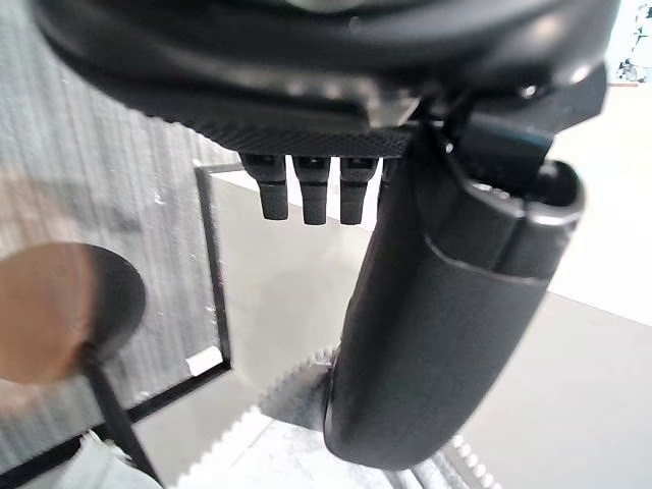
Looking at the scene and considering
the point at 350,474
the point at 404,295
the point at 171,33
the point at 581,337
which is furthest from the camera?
the point at 581,337

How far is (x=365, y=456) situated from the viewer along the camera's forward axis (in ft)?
0.306

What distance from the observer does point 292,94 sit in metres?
0.051

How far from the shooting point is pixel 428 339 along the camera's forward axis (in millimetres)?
66

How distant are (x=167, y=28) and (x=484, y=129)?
0.050 m

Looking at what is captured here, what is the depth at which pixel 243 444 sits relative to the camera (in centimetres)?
10.3

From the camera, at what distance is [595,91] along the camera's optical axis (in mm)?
49

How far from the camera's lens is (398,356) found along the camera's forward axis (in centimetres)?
7.0

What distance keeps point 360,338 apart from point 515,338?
0.112 feet

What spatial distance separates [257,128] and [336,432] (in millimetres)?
88

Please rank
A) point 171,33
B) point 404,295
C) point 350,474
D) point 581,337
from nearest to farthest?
point 171,33
point 404,295
point 350,474
point 581,337

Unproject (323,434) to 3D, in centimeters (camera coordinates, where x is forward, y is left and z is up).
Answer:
(10.3, 0.6, -6.0)

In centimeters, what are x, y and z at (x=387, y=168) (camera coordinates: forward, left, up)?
(11.2, -1.7, 3.2)

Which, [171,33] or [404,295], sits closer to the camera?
[171,33]

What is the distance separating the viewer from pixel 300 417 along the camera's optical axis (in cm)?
10.6

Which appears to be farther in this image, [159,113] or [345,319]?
[345,319]

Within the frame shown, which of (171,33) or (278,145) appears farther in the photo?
(278,145)

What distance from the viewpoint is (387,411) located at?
80mm

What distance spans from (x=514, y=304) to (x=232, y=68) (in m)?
0.064

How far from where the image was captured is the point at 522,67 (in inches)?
1.79

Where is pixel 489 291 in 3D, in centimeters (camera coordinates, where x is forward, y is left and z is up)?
(5.9, -2.8, -0.7)

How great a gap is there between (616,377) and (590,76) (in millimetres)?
227

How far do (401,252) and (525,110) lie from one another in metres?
0.031
